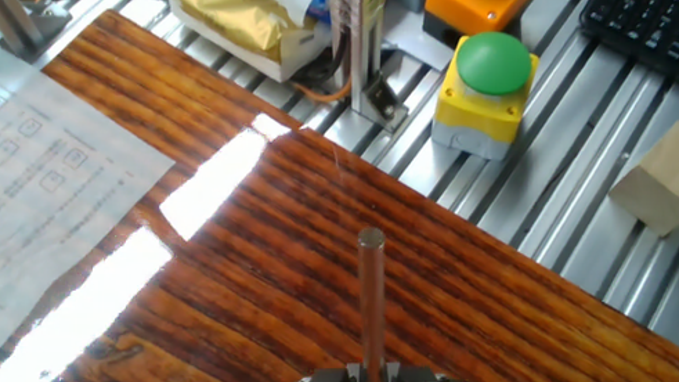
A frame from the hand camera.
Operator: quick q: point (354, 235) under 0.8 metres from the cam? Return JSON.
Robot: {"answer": true}
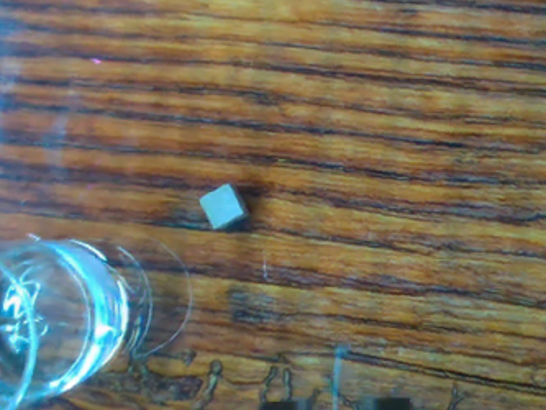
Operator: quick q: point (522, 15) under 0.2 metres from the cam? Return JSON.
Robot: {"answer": false}
